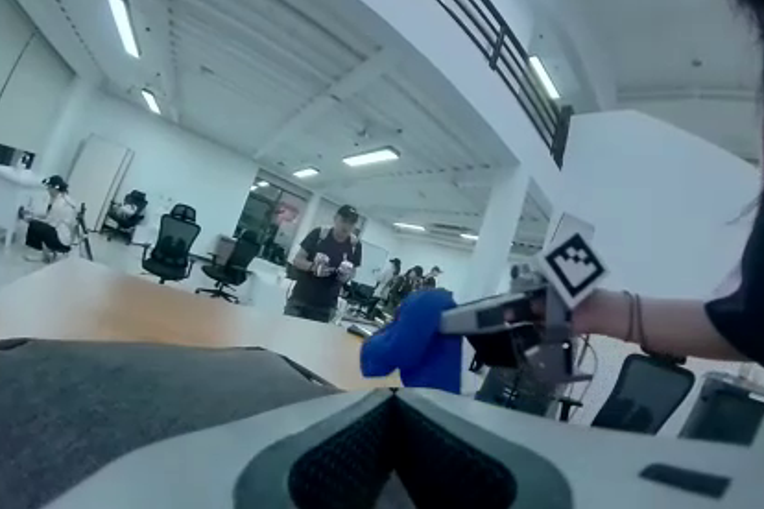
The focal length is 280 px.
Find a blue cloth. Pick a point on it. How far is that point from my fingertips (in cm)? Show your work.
Where the fingertips would meet: pixel (408, 377), depth: about 11.0 cm
Blue cloth: pixel (412, 347), depth: about 29.4 cm
Forward = object depth - fingertip depth = 29.4 - 11.0 = 18.4 cm
Right of the fingertips: about 1.7 cm
Down from the fingertips: about 5.4 cm
Total distance = sqrt(forward^2 + right^2 + down^2) = sqrt(18.4^2 + 1.7^2 + 5.4^2) = 19.3 cm
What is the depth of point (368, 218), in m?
5.081
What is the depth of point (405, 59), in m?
1.737
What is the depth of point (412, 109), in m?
2.670
